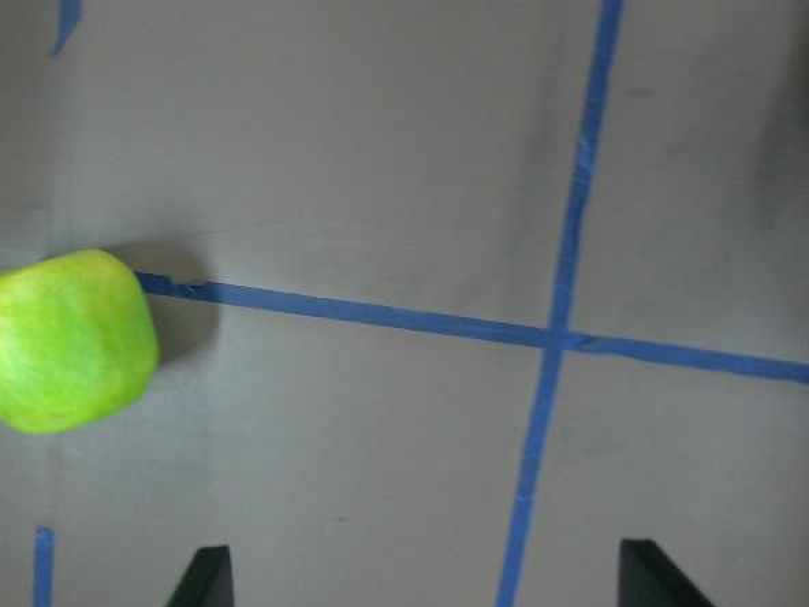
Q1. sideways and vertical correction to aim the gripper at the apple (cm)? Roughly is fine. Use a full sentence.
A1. To point right at the apple, I need to shift 14cm left and 4cm up.

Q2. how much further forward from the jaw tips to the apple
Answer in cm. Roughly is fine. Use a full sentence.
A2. Depth-wise, along the approach, the apple lies in front of the fingers by 10cm.

